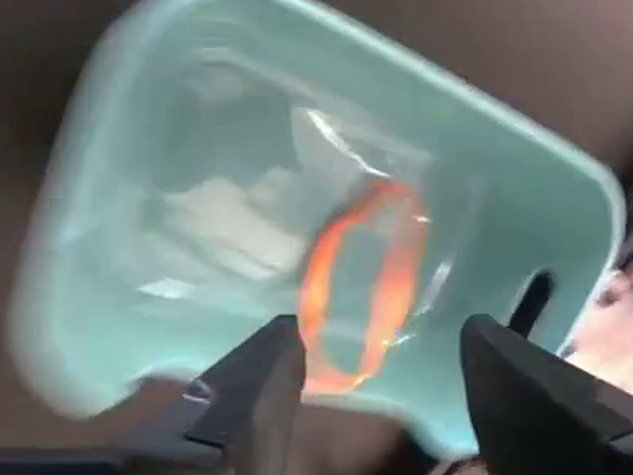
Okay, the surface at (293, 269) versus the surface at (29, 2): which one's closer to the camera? the surface at (29, 2)
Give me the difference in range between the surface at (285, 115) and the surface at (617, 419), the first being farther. 11.9 cm
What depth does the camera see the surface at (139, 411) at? 20.3 cm
